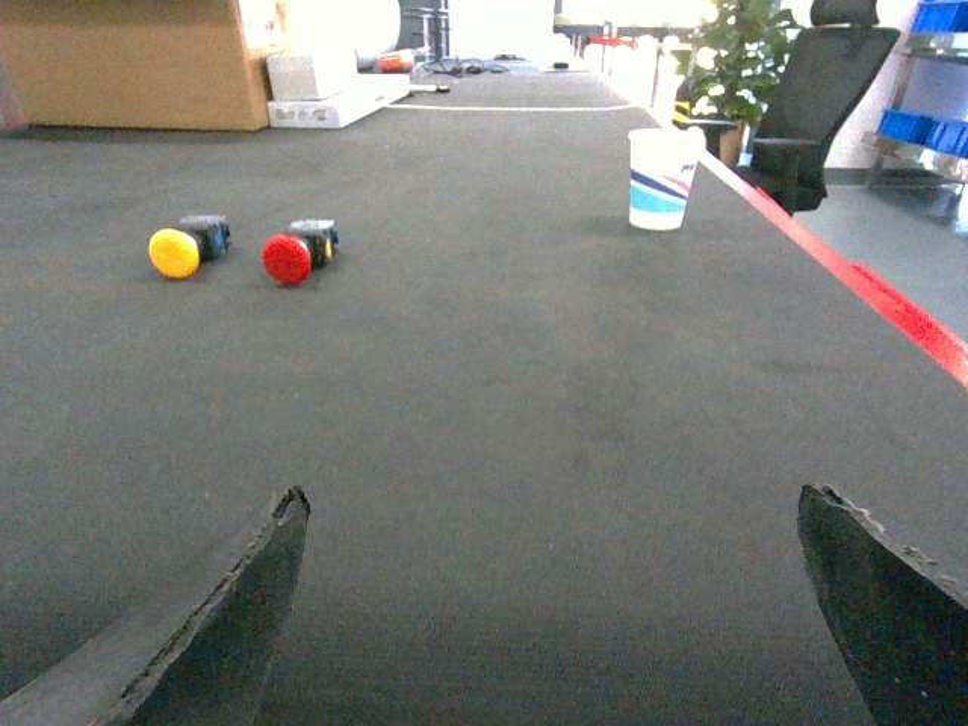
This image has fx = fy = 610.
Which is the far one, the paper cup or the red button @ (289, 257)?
The paper cup.

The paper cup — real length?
~10.3 cm.

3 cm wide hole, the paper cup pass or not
No.

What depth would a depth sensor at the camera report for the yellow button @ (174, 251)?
~50.2 cm.

